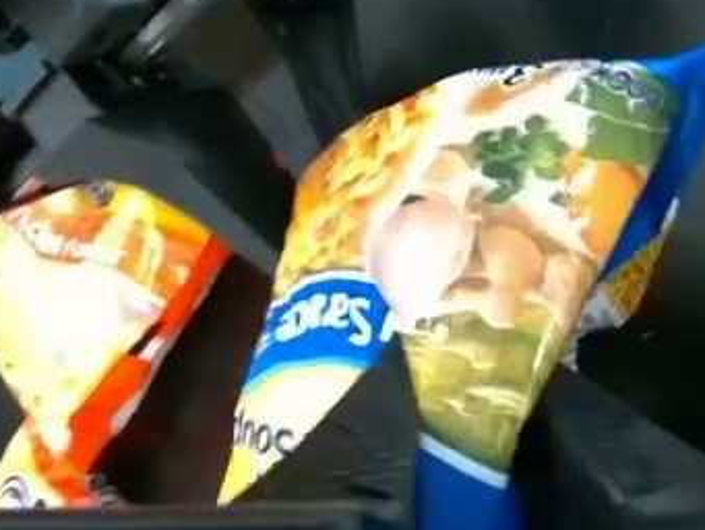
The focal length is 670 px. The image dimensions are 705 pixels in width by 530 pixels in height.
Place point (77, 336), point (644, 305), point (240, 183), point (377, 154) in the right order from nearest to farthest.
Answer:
point (377, 154)
point (644, 305)
point (240, 183)
point (77, 336)

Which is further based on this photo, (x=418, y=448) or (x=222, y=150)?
(x=222, y=150)

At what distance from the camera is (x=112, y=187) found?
0.216m

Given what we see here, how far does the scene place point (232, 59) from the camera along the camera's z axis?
0.152m

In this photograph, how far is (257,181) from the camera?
16.9cm

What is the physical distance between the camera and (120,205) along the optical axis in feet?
0.704

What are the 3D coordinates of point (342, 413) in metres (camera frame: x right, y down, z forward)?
(-0.001, 0.017, 0.077)

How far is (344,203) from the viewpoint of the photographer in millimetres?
111

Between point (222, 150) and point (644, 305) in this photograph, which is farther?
point (222, 150)

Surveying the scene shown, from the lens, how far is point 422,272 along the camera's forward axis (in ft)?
0.292

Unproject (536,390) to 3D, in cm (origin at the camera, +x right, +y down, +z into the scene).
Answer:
(2.2, 1.5, 8.0)

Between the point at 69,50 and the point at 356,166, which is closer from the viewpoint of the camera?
the point at 356,166

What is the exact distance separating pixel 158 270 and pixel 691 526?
180mm

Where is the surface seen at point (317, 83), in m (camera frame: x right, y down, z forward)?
(-0.008, -0.040, 0.151)

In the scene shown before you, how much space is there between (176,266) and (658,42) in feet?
0.470

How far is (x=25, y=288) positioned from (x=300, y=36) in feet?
0.436

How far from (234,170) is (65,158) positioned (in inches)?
1.54

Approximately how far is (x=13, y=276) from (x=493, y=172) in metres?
0.188

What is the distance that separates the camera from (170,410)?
236 mm

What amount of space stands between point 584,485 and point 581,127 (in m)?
0.046

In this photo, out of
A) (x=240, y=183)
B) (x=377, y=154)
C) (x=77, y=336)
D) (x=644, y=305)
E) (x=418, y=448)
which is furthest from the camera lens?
(x=77, y=336)

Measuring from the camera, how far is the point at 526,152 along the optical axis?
8.9cm

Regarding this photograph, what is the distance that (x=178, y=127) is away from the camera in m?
0.162
